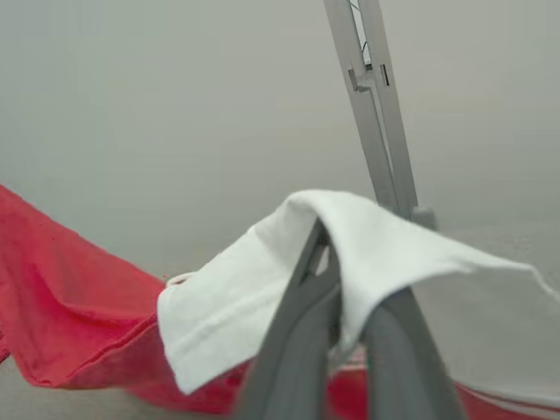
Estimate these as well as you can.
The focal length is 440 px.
(1) Which is at less depth: the point at column 76, row 200 or the point at column 500, row 116?
Solution: the point at column 500, row 116
(2) Calculate the distance from the point at column 78, row 8 to the point at column 428, row 203. (Unit: centimeters)
Solution: 72.0 cm
(3) Report the depth value at the point at column 78, row 8. (Unit: centimeters)
Solution: 80.7 cm
(4) How far off is the point at column 210, row 73 from whoever took this picture in centimeters?
Solution: 77.5 cm
(5) Tell me the distance from the viewpoint to the point at column 428, row 203. (Unit: centimeters)
Solution: 74.9 cm
(6) camera to the point at column 281, row 144 distance pls
(Unit: centimeters)
Solution: 79.8 cm
(7) How far away does the point at column 354, row 176 sit from the point where this was shot in centimeters?
Solution: 77.6 cm
(8) Based on this photo, what's the distance between the point at column 210, row 73 and the point at column 500, row 116 in centimeters?
Solution: 49.2 cm
